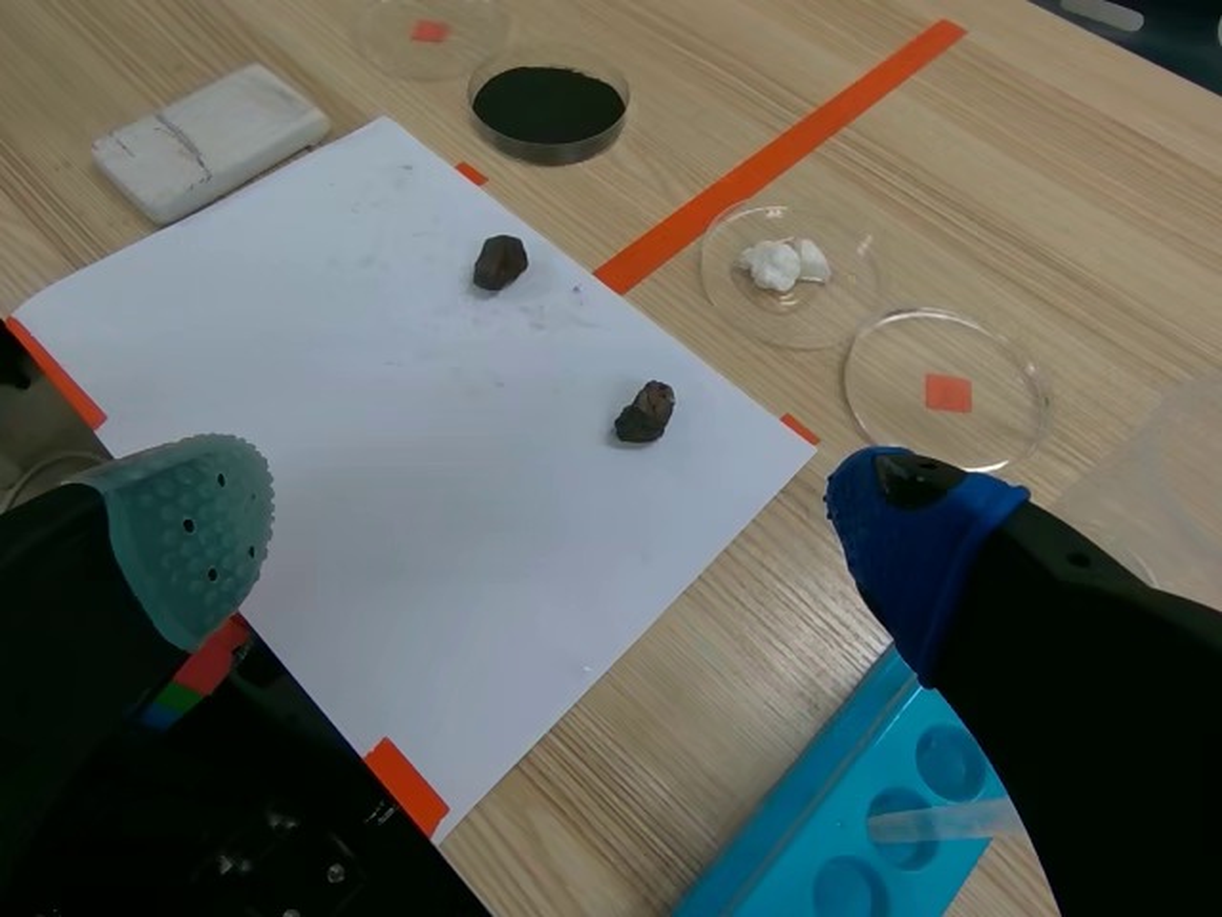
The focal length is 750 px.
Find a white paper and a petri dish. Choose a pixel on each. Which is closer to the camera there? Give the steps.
White paper: at (478, 549), depth ≈ 29.5 cm
Petri dish: at (944, 386), depth ≈ 34.5 cm
Depths: 29.5 < 34.5
Answer: white paper
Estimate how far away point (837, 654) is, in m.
0.283
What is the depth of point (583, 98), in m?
0.423
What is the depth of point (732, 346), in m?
0.349
